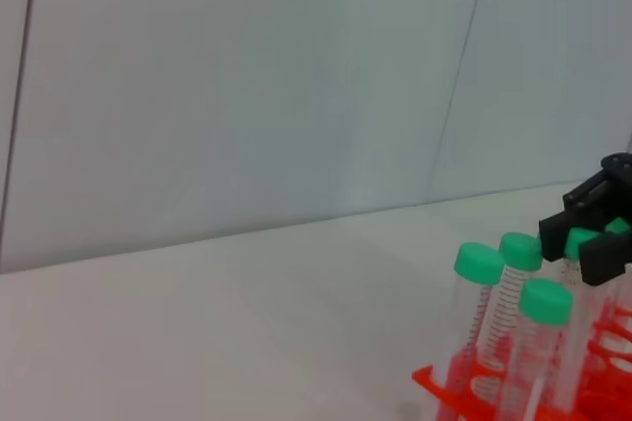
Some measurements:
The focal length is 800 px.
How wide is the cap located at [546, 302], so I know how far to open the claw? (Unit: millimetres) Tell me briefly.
Looks like 20 millimetres.
